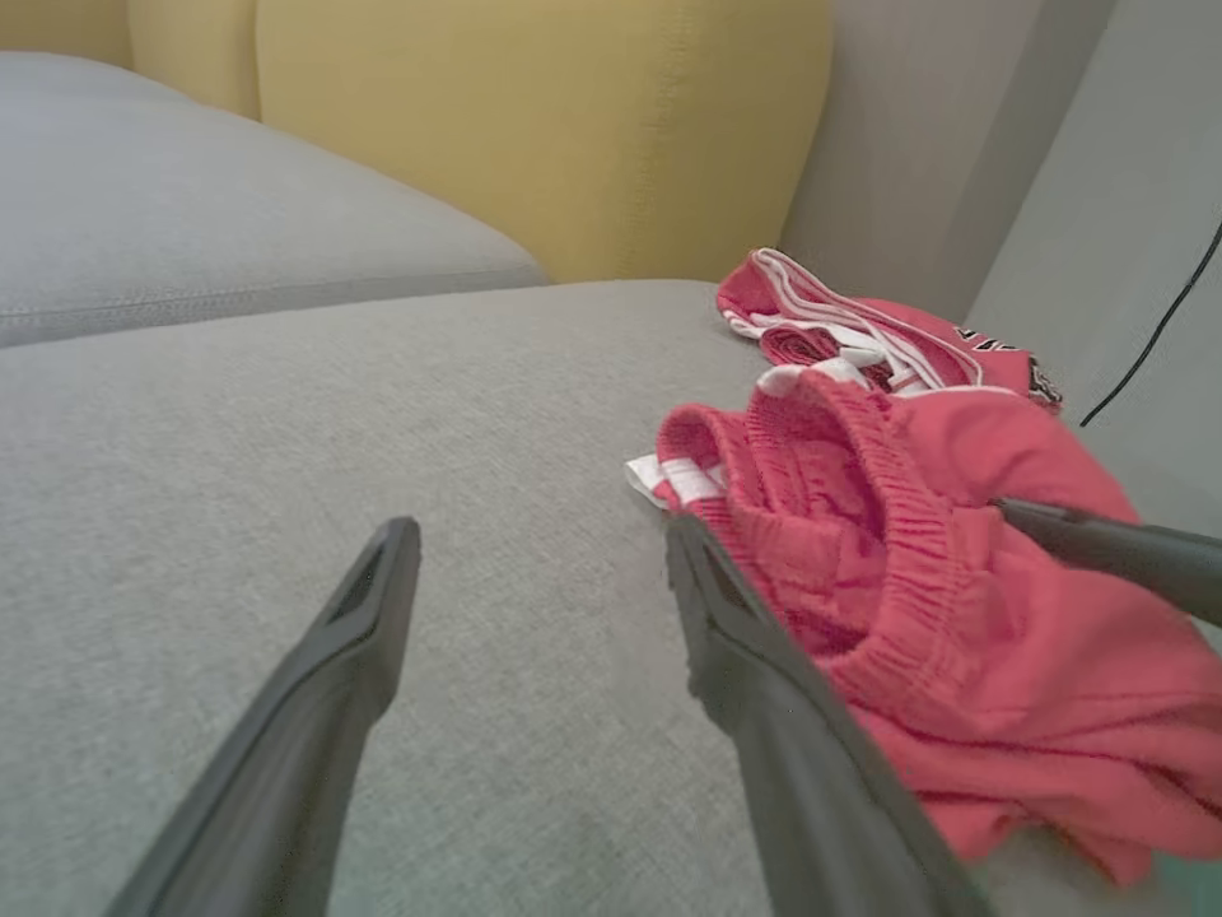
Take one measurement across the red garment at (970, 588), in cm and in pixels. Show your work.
Real span ≈ 16.3 cm
Opposite edges: (783, 367), (1197, 857)
Apparent span = √((1197 − 783)² + (857 − 367)²) = 641 px
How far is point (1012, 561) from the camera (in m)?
0.167
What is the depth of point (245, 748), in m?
0.062
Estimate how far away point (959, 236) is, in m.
0.721
